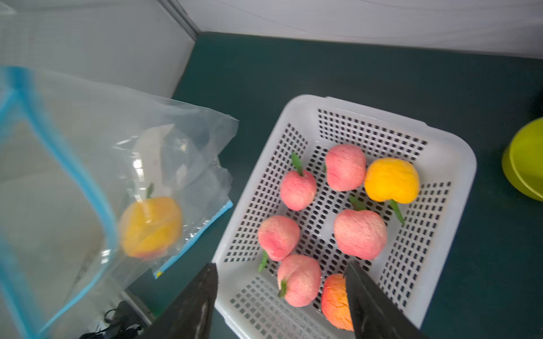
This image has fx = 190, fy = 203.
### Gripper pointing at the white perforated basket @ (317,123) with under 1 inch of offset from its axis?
nope

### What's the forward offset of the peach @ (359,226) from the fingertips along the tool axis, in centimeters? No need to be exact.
The axial distance from the jaws to the peach @ (359,226) is 15 centimeters.

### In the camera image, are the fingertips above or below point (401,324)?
In the camera image, the fingertips are above point (401,324).

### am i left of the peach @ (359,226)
yep

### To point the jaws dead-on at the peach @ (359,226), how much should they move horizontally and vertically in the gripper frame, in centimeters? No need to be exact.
The alignment correction needed for the peach @ (359,226) in the end effector's frame is 11 centimeters right and 11 centimeters down.

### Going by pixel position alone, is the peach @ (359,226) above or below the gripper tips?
The peach @ (359,226) appears above the gripper tips in the 2D image.

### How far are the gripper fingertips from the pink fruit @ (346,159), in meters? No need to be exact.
The Euclidean distance from the gripper fingertips to the pink fruit @ (346,159) is 0.24 meters.

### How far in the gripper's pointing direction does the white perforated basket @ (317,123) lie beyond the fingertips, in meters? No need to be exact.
The forward distance from the fingertips along the gripper's pointing direction to the white perforated basket @ (317,123) is 0.28 meters.

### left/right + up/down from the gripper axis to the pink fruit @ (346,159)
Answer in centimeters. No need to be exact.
In the gripper's own frame, pointing the fingers straight at the pink fruit @ (346,159) calls for a shift of 10 centimeters right and 4 centimeters down.

